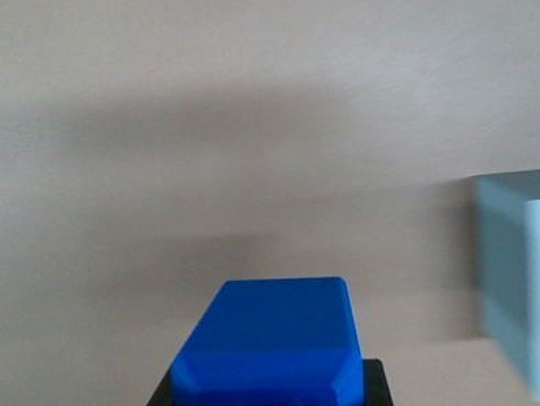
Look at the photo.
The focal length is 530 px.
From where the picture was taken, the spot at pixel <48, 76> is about 30.0 cm away.
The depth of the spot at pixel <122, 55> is 29.4 cm.
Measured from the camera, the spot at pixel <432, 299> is 30.2 cm away.
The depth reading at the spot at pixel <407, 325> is 30.6 cm.
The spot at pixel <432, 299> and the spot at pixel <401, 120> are 10.5 cm apart.
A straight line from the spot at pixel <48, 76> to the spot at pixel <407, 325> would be 24.7 cm long.
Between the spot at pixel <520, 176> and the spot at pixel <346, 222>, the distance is 9.6 cm.
